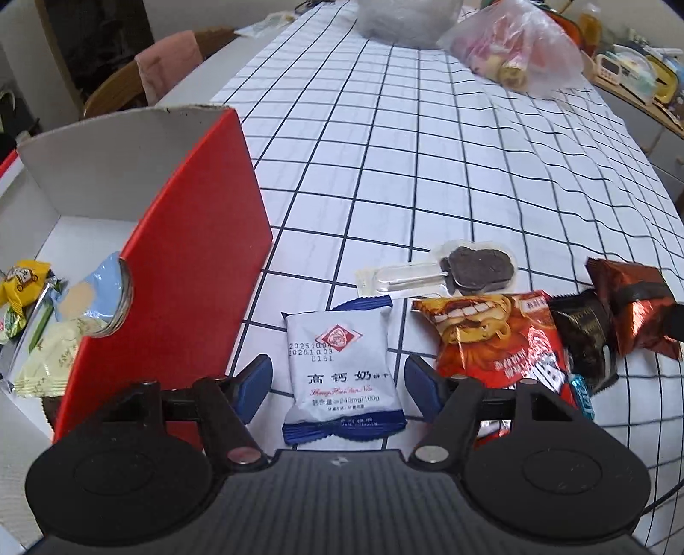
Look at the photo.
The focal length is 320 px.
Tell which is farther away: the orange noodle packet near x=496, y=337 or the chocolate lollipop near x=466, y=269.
the chocolate lollipop
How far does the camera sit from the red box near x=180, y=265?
4.7in
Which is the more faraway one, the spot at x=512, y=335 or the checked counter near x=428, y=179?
the checked counter near x=428, y=179
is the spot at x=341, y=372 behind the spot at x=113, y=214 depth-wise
no
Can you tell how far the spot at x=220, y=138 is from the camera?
5.0in
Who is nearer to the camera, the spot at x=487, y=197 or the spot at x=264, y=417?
the spot at x=264, y=417
